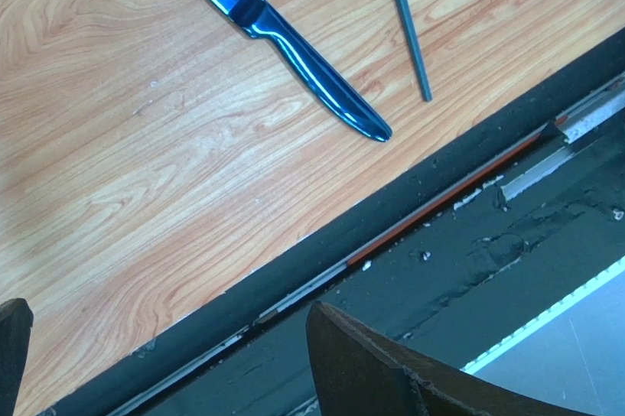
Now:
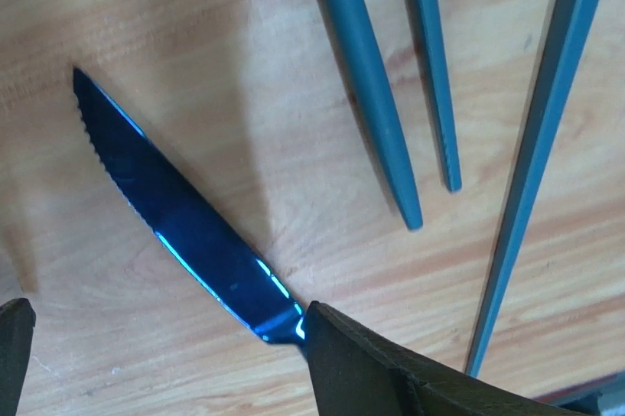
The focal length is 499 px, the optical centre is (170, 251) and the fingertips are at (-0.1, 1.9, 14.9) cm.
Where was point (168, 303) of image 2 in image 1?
[176, 10]
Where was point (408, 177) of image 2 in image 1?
out of view
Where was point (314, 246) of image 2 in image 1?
out of view
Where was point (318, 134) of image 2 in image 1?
out of view
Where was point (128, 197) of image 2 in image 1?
out of view
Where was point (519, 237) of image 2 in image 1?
out of view
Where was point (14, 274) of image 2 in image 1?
out of view
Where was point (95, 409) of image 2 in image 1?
[145, 134]
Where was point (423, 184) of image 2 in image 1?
out of view
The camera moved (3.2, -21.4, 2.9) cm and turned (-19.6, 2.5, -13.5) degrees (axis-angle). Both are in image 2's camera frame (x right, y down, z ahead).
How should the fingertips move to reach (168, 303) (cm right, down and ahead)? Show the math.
In image 1: (176, 10)
Lens distortion: small
Without the rotation = (176, 10) rotated by (19.6, -2.5, 13.5) degrees = (248, -243)
Parallax in y = -243 - 303 = -546 px
Pixels from centre = -243 - 251 = -494 px
Depth = (focal length * move down - pixels from centre * move ahead) / parallax = (499 * (-21.4) - (-494) * 2.9) / (-546) = (-10678.6 - (-1432.6)) / (-546) = -9246 / (-546) = 16.9 cm
Right of the camera = (x - centre x) * depth / focal length = (168 - 170) * 16.9 / 499 = -0.1 cm
Down from the camera = (y - centre y) * depth / focal length = (303 - 251) * 16.9 / 499 = 1.8 cm
Offset = (right, down, depth) - fingertips = (-0.1, 1.8, 16.9) - (-0.1, 1.9, 14.9) = (0.0, -0.1, 2.0) cm
Is that point where the fingertips would close? maybe
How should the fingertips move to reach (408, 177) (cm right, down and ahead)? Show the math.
In image 1: out of view, so can't triangulate
Depth by eye ~ 14.3 cm
Right of the camera = (x - centre x) * depth / focal length = (408 - 170) * 14.3 / 499 = 6.8 cm
Down from the camera = (y - centre y) * depth / focal length = (177 - 251) * 14.3 / 499 = -2.1 cm
Offset = (right, down, depth) - fingertips = (6.8, -2.1, 14.3) - (-0.1, 1.9, 14.9) = (6.9, -4.0, -0.6) cm
Is that point where the fingertips would close? no
